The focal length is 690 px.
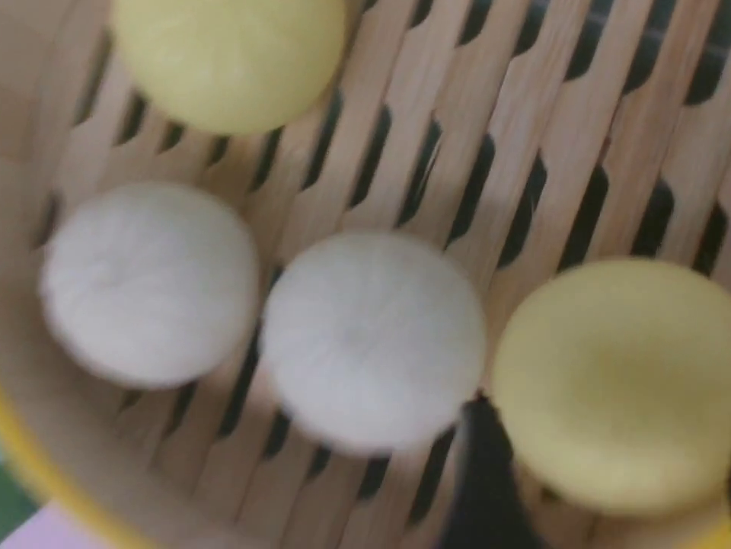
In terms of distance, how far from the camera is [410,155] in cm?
17.8

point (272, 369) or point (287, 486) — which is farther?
point (287, 486)

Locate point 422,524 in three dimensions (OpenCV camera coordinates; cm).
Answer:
(1.4, 6.3, 17.3)

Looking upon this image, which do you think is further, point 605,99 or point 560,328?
point 605,99

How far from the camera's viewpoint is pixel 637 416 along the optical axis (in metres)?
0.132

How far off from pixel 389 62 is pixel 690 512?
12.5 cm

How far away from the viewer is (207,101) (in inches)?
6.38

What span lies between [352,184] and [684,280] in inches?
3.26

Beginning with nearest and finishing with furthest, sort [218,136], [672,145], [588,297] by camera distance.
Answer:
[588,297] < [672,145] < [218,136]

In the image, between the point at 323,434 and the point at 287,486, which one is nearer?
the point at 323,434

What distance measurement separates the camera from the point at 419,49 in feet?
0.587

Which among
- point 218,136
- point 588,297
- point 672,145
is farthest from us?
point 218,136

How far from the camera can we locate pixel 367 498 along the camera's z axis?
176mm

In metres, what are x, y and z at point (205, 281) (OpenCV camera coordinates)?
(-0.036, 0.002, 0.156)

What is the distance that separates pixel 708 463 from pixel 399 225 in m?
0.088

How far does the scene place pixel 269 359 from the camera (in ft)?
0.497

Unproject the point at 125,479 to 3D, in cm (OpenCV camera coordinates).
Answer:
(-6.0, 5.1, 17.0)

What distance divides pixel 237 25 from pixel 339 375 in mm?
81

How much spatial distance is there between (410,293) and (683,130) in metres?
0.080

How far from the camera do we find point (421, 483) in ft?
0.569

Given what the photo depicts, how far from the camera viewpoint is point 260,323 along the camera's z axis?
182mm

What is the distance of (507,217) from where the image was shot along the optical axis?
173mm

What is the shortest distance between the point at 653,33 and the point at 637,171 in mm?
34
